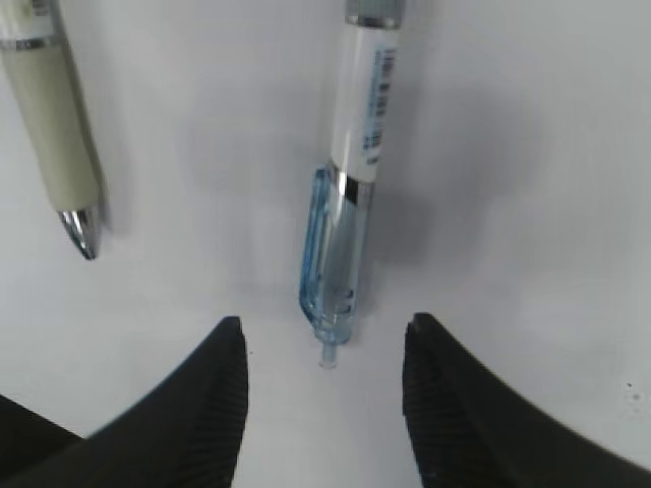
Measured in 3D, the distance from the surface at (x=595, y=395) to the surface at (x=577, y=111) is 0.094 meters.
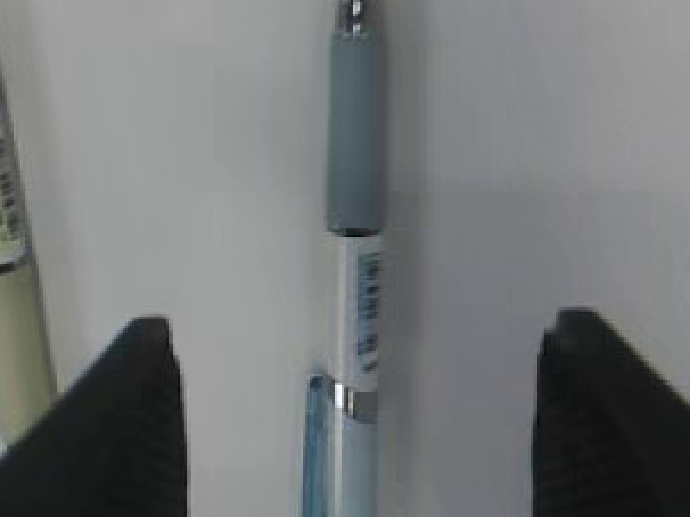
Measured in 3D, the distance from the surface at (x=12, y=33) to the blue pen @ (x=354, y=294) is 0.088 meters.
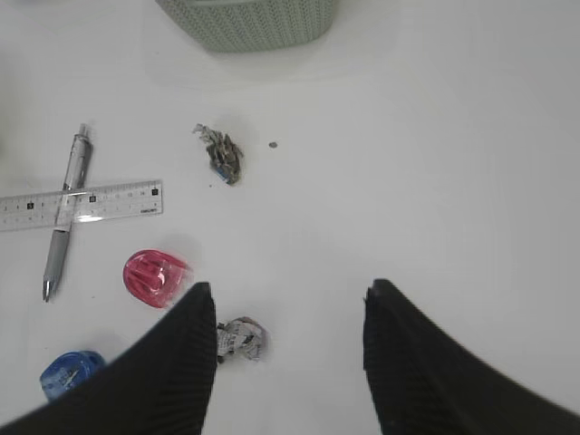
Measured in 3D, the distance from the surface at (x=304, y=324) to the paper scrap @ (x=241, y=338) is 0.048 meters.
